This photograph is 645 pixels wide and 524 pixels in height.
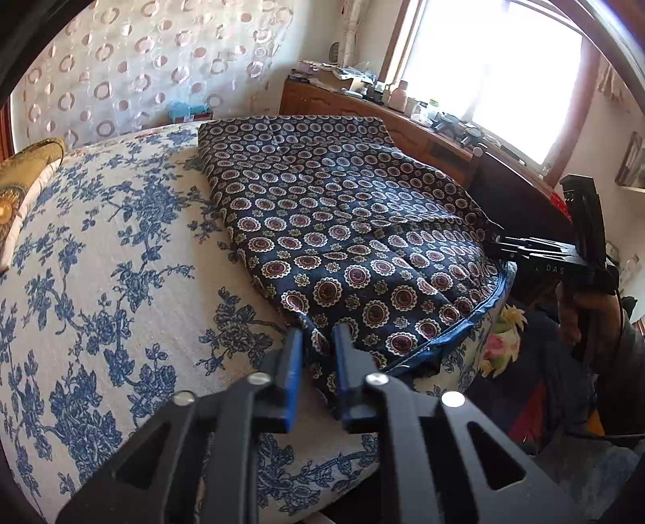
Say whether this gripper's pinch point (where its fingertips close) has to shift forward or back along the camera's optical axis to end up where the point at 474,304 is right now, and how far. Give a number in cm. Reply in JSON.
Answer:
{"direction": "forward", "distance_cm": 2.6}

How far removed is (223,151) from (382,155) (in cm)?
20.0

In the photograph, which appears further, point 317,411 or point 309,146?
point 309,146

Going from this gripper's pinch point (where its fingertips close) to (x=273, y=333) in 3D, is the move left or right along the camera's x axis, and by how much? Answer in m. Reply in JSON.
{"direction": "left", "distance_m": 0.025}

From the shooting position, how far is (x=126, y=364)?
9.3cm

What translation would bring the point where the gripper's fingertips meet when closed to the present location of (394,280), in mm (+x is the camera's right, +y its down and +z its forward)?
(47, -26, 20)

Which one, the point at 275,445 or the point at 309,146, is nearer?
the point at 275,445

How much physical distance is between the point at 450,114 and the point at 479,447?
1.728 m

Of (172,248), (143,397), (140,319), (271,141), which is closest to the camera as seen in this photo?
(143,397)

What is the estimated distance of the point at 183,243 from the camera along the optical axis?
163 millimetres

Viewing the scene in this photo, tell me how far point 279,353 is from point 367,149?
0.976ft

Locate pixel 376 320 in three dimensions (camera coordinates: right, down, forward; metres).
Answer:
(0.032, 0.030, 0.135)

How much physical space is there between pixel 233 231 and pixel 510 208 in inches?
29.34

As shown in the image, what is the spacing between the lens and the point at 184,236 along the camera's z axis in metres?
0.168

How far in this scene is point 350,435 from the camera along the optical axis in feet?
0.329

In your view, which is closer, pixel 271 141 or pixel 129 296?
pixel 129 296

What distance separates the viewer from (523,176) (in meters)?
1.022

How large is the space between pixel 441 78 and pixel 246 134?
1829 millimetres

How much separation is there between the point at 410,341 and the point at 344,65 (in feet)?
7.395

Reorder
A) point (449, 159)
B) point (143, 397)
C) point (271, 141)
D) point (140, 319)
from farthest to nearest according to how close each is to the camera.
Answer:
point (449, 159), point (271, 141), point (140, 319), point (143, 397)

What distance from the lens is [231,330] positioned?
0.127m

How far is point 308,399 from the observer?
4.32 inches

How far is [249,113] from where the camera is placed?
1799 millimetres

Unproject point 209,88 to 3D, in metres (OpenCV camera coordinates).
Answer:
(-0.879, -1.420, 1.435)

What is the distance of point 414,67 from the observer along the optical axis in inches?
52.93

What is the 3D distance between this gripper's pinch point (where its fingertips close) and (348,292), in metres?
0.028

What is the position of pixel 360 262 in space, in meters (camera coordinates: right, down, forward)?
(0.026, -0.003, 0.158)
